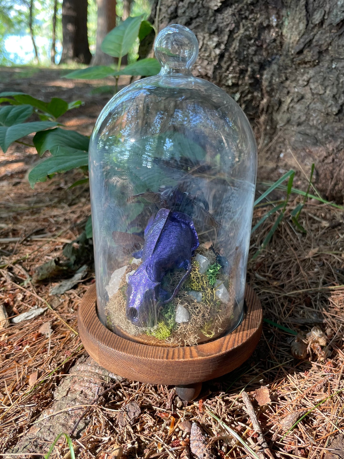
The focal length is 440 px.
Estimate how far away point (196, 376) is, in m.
0.27
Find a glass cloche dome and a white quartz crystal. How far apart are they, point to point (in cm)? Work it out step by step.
Glass cloche dome: pixel (172, 204), depth ≈ 30.3 cm
White quartz crystal: pixel (115, 281), depth ≈ 30.7 cm
Offset in the image plane ≈ 6.6 cm
Depth offset = 30.7 − 30.3 = 0.4 cm
Straight-line distance = √(offset in the image plane² + depth offset²) = √(6.6² + 0.4²) = 6.6 cm
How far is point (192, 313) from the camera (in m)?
0.28
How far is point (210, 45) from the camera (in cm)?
44.6
